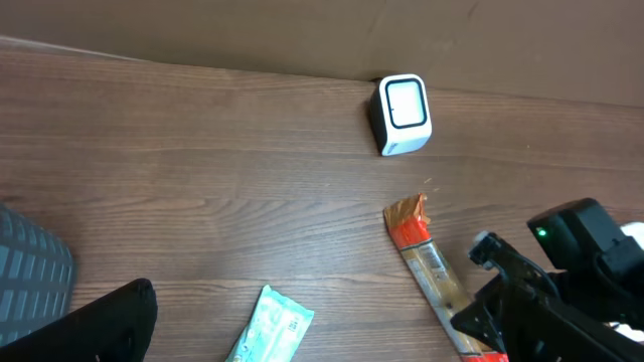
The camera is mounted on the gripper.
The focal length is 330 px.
Prompt: Relative to the gripper, how far over to the left or right is the long snack packet at pixel (x=406, y=219)?
a: left 130 millimeters b: right 130 millimeters
Response: b: right 130 millimeters

Prompt: I need to center on the grey ribbed bin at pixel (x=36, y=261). Shift left or right?
a: left b: right
Response: a: left

Prompt: Tell me how far into the scene the grey ribbed bin sits, measured from the camera.
a: 182 millimeters b: 342 millimeters
Response: b: 342 millimeters

